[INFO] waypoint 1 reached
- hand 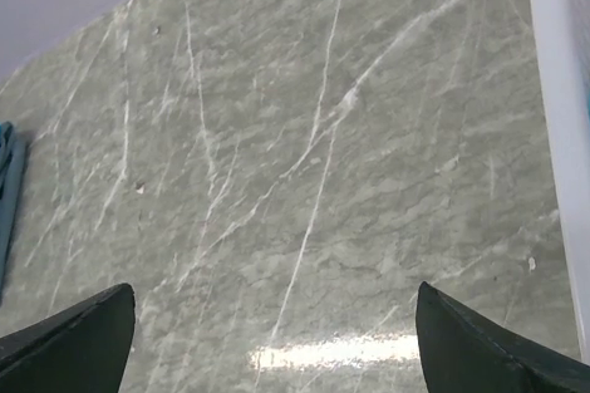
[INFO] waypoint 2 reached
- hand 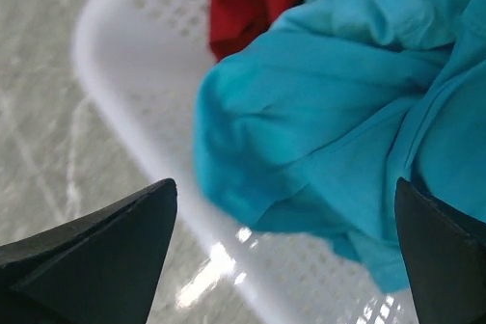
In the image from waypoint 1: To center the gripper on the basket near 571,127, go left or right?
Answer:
right
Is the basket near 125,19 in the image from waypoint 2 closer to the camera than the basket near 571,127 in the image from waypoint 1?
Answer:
no
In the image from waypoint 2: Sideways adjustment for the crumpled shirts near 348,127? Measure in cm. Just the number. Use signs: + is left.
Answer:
-3.3
